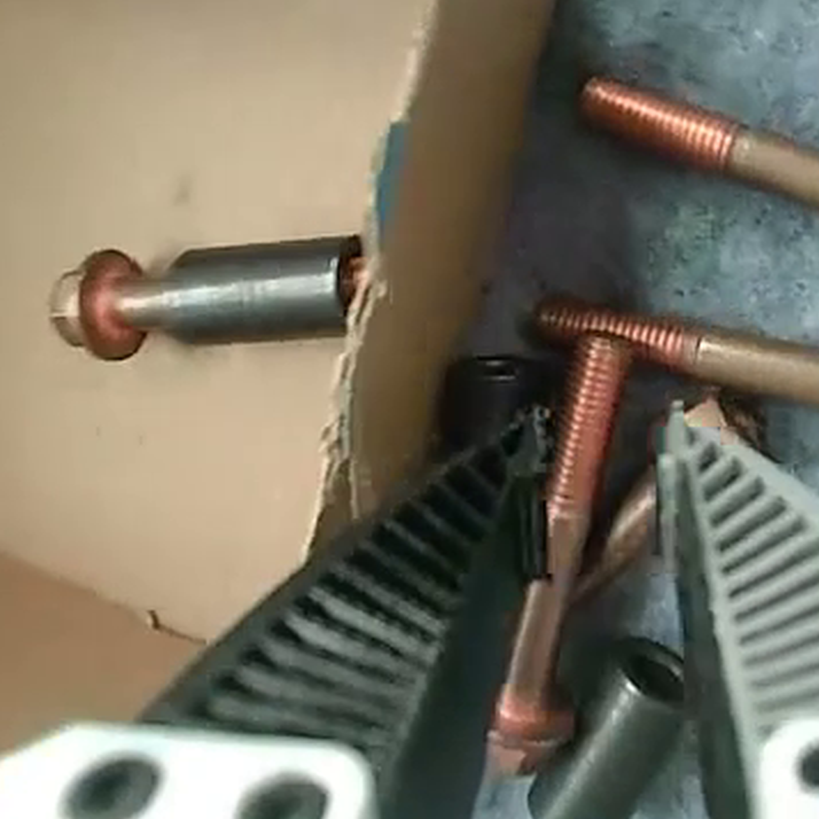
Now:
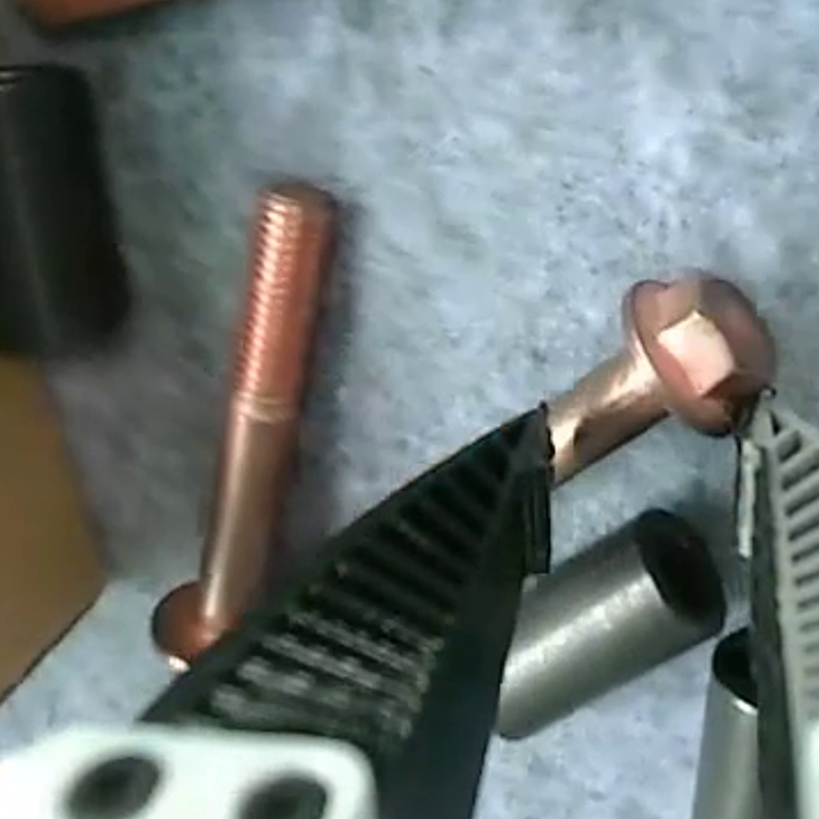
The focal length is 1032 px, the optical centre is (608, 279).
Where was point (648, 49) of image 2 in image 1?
out of view
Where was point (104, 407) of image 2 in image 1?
hidden
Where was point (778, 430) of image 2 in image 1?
on the gripper
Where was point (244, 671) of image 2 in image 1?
on the gripper
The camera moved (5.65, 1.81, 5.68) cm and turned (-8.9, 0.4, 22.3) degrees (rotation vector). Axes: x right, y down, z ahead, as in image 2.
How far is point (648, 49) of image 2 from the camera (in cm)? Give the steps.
Match in image 1: out of view, so can't triangulate
Depth by eye ≈ 12.0 cm
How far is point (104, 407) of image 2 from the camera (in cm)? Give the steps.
Match in image 1: hidden, so can't triangulate
Depth by eye ≈ 15.2 cm
